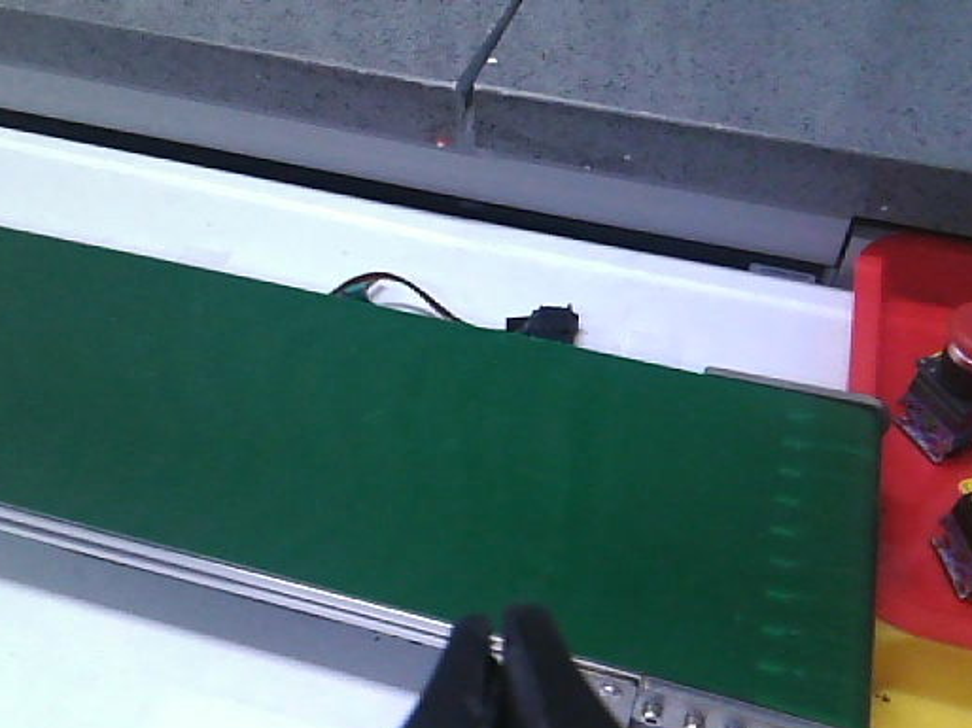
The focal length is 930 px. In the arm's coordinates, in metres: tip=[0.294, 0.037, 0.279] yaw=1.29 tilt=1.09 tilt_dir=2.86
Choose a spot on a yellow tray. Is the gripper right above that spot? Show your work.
Yellow tray: pixel (965, 723)
Where the gripper would land: below the image
Error right in the image ≈ 0.181 m
Error up in the image ≈ 0.109 m
Image right, in the arm's axes = (cos(yaw), sin(yaw)) = (cos(1.29), sin(1.29)) = (0.277, 0.961)
Image up, in the arm's axes = (-sin(yaw), cos(yaw)) = (-0.961, 0.277)
Move = error right × image right + error up × image up = 0.181 × (0.277, 0.961) + 0.109 × (-0.961, 0.277) = (-0.055, 0.204) m
Target = tip + move = (0.294, 0.037) + (-0.055, 0.204) = (0.239, 0.241) m
Distance to move = √((-0.055)² + 0.204²) = 0.211 m
Lined up (within 0.02 m)? 0.211 ≥ 0.02, so no
